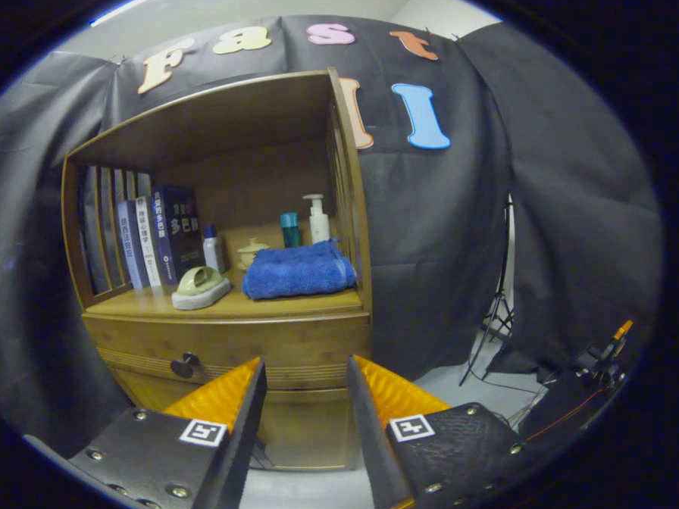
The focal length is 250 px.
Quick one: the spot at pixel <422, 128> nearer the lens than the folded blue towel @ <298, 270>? No.
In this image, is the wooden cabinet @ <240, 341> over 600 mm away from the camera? No.
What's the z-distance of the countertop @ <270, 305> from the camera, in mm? 333 mm.
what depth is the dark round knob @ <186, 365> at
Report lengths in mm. 267 mm.
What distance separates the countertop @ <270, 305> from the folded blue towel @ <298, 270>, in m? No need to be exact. 0.07 m.
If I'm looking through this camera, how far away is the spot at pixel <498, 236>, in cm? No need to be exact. 82 cm.
